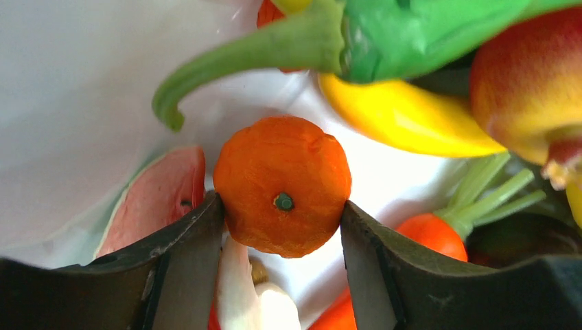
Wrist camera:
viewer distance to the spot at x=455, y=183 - 0.189 m
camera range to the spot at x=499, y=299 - 0.040 m
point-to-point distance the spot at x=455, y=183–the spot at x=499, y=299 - 0.169 m
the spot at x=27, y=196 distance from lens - 0.180 m
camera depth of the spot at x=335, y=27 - 0.062 m
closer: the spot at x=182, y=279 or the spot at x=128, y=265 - The spot at x=128, y=265
